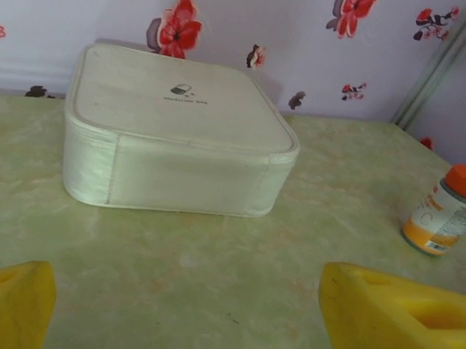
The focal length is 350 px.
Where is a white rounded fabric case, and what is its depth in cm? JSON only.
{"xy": [169, 134], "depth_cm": 33.9}
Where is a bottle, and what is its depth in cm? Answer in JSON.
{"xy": [435, 225], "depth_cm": 41.3}
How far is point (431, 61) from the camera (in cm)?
75.0
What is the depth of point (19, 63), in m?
0.51
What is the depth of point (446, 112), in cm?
74.7
